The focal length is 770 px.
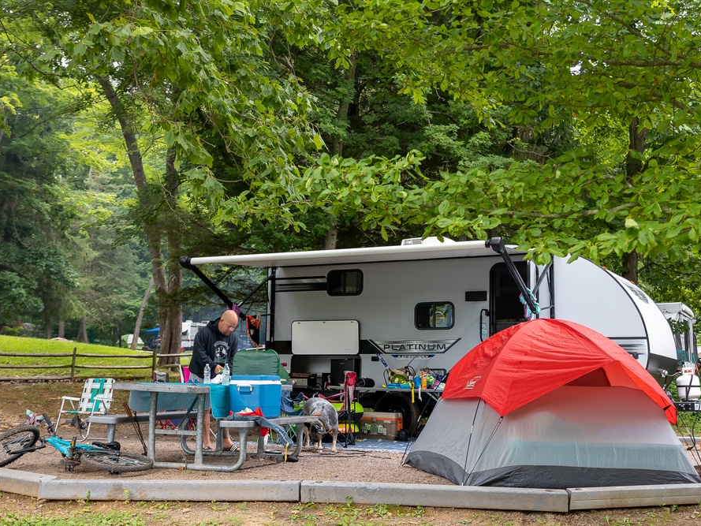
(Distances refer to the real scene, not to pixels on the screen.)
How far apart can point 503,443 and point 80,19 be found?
9378mm

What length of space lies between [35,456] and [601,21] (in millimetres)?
6692

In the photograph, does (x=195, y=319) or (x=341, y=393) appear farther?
(x=195, y=319)

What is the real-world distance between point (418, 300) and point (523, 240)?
4967mm

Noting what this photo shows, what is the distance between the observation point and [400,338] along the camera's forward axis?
1072cm

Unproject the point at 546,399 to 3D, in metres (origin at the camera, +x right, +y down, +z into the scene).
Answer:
(1.70, 1.18, 6.69)

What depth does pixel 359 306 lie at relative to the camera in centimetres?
1110

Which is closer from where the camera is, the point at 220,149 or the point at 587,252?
the point at 587,252

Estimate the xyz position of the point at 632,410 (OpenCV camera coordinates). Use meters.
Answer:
(2.46, 1.29, 6.76)

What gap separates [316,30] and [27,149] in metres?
27.3

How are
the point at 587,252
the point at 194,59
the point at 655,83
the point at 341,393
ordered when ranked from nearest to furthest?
the point at 587,252, the point at 655,83, the point at 194,59, the point at 341,393

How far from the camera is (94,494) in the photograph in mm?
5841

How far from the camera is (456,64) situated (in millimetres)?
7425

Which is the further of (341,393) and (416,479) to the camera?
(341,393)

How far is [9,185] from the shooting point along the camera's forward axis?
107ft

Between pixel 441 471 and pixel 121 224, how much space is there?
10.7 meters

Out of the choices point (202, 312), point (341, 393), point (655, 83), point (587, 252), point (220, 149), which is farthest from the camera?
point (202, 312)

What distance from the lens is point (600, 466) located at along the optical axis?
651 centimetres

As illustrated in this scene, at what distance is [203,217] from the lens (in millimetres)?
14325

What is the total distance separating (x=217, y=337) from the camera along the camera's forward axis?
8.23 metres

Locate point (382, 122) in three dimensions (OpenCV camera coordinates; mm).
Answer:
(564, -2509, 13849)

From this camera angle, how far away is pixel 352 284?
11.3m

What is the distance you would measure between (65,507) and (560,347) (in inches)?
164
